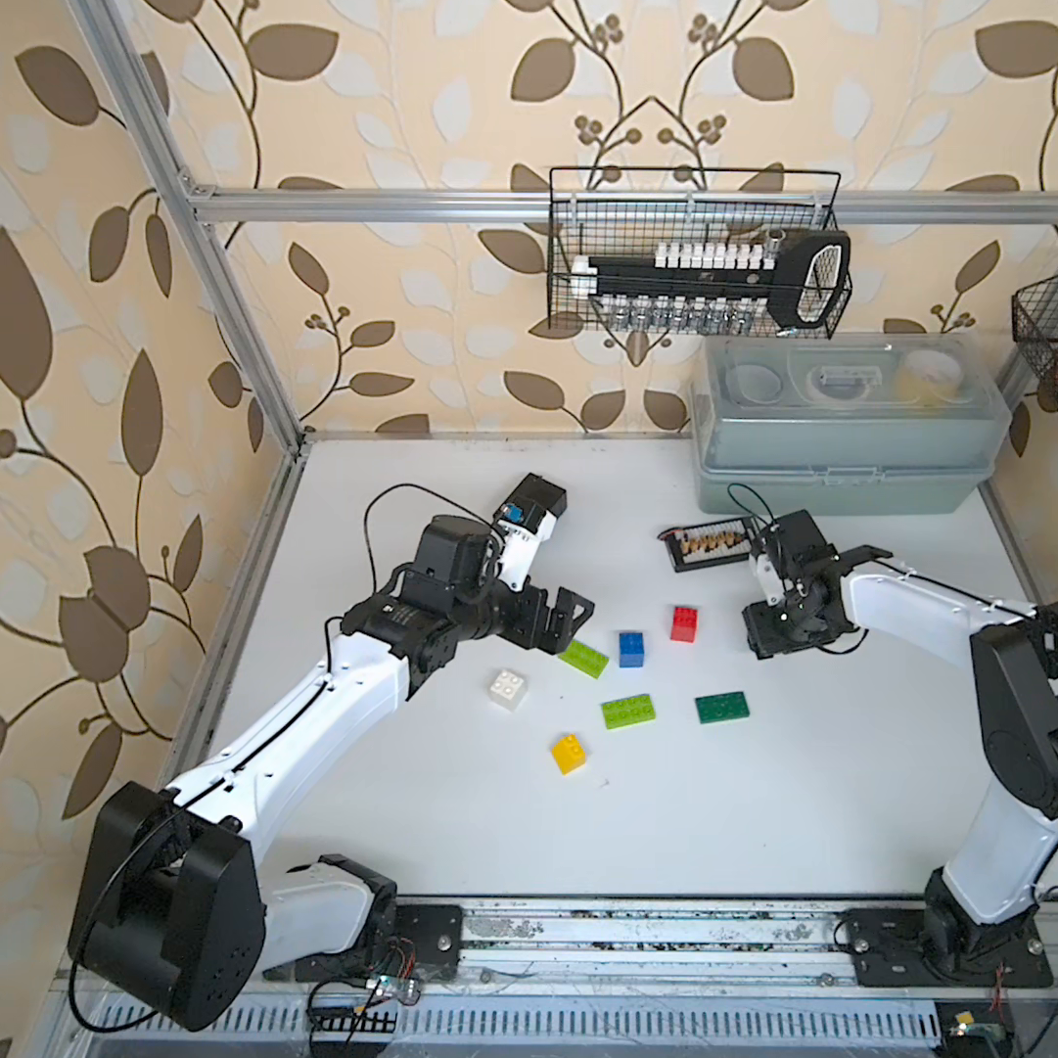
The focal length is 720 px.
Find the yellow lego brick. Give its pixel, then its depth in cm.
(568, 748), 86.9 cm
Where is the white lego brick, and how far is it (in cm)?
(507, 689), 90.4 cm
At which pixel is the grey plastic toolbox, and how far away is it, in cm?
(782, 423), 96.0 cm
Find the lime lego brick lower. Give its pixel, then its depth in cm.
(627, 712), 91.6 cm
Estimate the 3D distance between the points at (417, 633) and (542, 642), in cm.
17.9
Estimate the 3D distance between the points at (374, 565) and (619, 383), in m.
0.615
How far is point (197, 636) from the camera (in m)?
1.005
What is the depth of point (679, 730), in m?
0.906
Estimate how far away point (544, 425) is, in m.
1.246
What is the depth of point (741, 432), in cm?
99.7
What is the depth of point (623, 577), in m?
1.135
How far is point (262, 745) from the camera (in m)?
0.472
